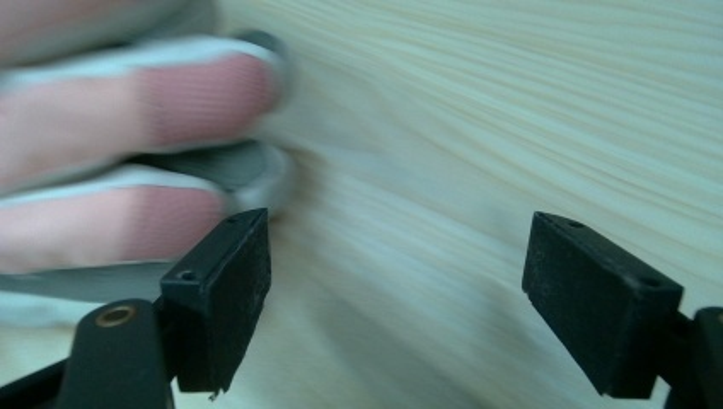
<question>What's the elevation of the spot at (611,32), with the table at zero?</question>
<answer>About 0 millimetres.</answer>
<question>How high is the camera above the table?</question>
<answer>About 120 millimetres.</answer>
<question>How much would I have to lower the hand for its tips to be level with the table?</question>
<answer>About 18 millimetres.</answer>
